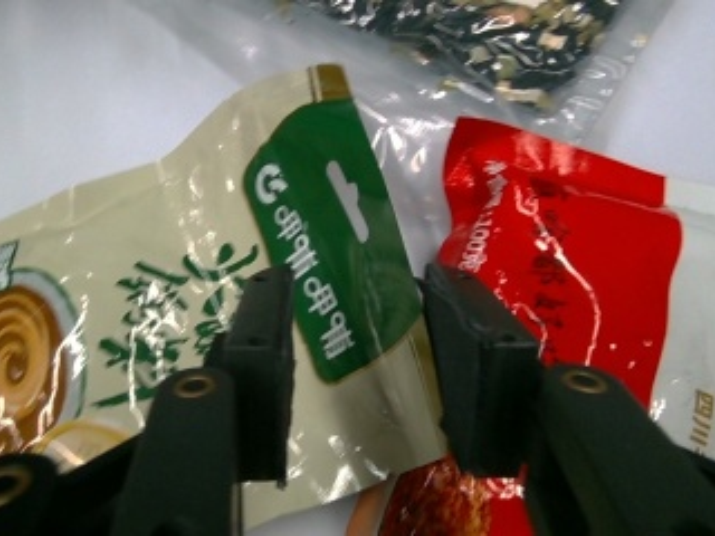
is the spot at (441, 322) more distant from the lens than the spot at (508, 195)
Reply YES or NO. NO.
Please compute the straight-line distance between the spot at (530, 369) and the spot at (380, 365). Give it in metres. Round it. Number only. 0.05
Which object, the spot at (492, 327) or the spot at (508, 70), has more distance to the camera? spot at (508, 70)
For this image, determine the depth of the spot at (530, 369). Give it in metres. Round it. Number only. 0.07
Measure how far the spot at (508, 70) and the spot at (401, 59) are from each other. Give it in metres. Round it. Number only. 0.04
